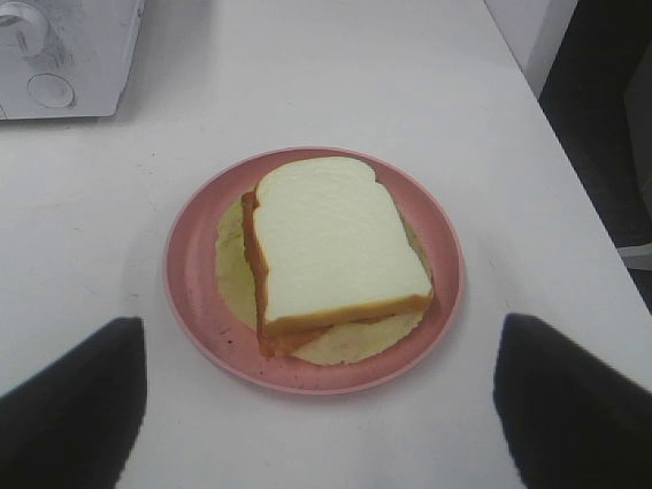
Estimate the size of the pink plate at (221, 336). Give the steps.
Actual size: about 20.3 cm
Edge pixels: (166, 271), (462, 271)
Size in the image = 462 - 166 = 296 px
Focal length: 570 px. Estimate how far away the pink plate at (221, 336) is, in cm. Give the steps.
Distance = focal length * actual size / size in the image = 570 * 20.3 / 296 = 39.1 cm
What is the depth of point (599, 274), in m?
0.428
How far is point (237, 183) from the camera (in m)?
0.448
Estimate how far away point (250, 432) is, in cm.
34.6
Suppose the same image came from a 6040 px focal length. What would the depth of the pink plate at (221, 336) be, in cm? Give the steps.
Distance = focal length * actual size / size in the image = 6040 * 20.3 / 296 = 414.2 cm
